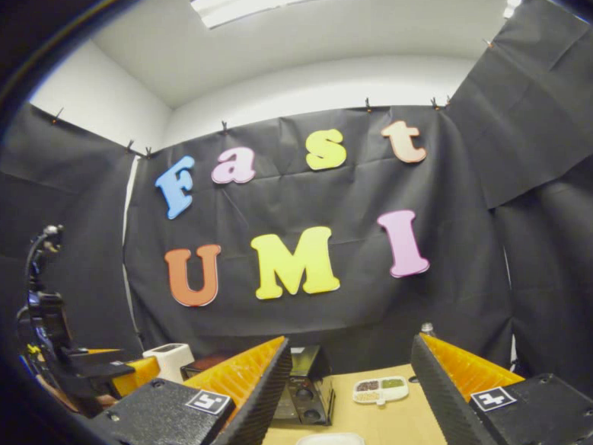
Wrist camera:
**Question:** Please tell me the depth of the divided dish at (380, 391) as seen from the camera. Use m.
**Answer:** Roughly 0.505 metres.

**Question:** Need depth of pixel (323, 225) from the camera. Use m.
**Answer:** Roughly 1.041 metres.

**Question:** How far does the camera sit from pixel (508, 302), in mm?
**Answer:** Roughly 671 millimetres.

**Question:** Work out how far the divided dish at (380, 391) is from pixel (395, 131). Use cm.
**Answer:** Roughly 129.0 centimetres.

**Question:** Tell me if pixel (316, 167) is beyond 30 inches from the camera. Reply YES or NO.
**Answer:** YES.

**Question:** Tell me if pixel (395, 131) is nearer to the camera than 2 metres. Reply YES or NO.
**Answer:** YES.

